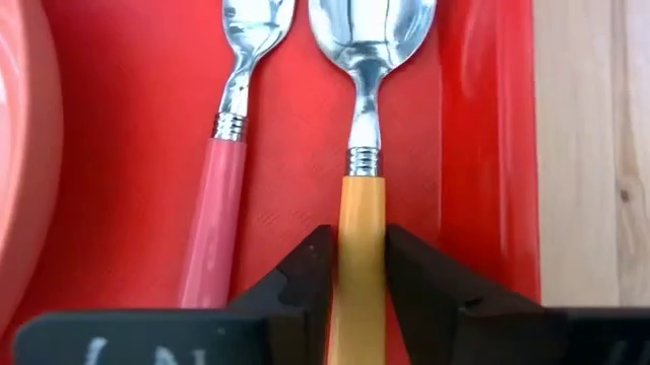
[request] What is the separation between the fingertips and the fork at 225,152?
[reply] It's 52 millimeters.
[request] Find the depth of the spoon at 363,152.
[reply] The camera is 102 millimeters from the spoon at 363,152.
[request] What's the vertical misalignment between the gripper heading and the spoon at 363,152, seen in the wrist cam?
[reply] Roughly 30 millimeters up.
